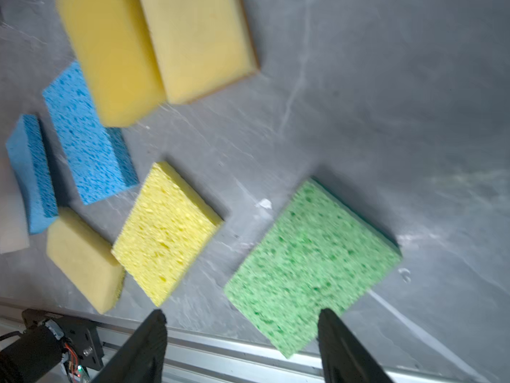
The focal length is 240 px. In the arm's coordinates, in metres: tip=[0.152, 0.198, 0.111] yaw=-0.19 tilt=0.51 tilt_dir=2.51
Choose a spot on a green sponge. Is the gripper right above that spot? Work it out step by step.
Green sponge: at (323, 256)
Going straight down, the gripper lands at: (294, 232)
Offset right in the image ~ 0.020 m
Offset up in the image ~ -0.013 m
Image right, in the arm's axes = (cos(yaw), sin(yaw)) = (cos(-0.19), sin(-0.19)) = (0.982, -0.189)
Image up, in the arm's axes = (-sin(yaw), cos(yaw)) = (0.189, 0.982)
Move = offset right * image right + offset up * image up = 0.020 * (0.982, -0.189) + (-0.013) * (0.189, 0.982) = (0.017, -0.017) m
New position = tip + move = (0.152, 0.198) + (0.017, -0.017) = (0.169, 0.181) m
Length of the move = sqrt(0.017**2 + (-0.017)**2) = 0.024 m
Lined up (within 0.02 m)? 0.024 >= 0.02, so no
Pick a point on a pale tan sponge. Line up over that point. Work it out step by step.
Pale tan sponge: at (193, 5)
Going straight down, the gripper lands at: (294, 232)
Offset right in the image ~ -0.074 m
Offset up in the image ~ 0.138 m
Image right, in the arm's axes = (cos(yaw), sin(yaw)) = (cos(-0.19), sin(-0.19)) = (0.982, -0.189)
Image up, in the arm's axes = (-sin(yaw), cos(yaw)) = (0.189, 0.982)
Move = offset right * image right + offset up * image up = -0.074 * (0.982, -0.189) + 0.138 * (0.189, 0.982) = (-0.047, 0.150) m
New position = tip + move = (0.152, 0.198) + (-0.047, 0.150) = (0.105, 0.348) m
Length of the move = sqrt((-0.047)**2 + 0.150**2) = 0.157 m
Lined up already (within 0.02 m)? 0.157 >= 0.02, so no
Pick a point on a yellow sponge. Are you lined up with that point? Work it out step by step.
Yellow sponge: at (171, 224)
Going straight down, the gripper lands at: (294, 232)
Offset right in the image ~ -0.107 m
Offset up in the image ~ -0.015 m (measured in the arm's xy plane; from this camera angle, the point appears above the landing spot)
Image right, in the arm's axes = (cos(yaw), sin(yaw)) = (cos(-0.19), sin(-0.19)) = (0.982, -0.189)
Image up, in the arm's axes = (-sin(yaw), cos(yaw)) = (0.189, 0.982)
Move = offset right * image right + offset up * image up = -0.107 * (0.982, -0.189) + (-0.015) * (0.189, 0.982) = (-0.108, 0.005) m
New position = tip + move = (0.152, 0.198) + (-0.108, 0.005) = (0.044, 0.203) m
Length of the move = sqrt((-0.108)**2 + 0.005**2) = 0.108 m
Lined up (within 0.02 m)? 0.108 >= 0.02, so no
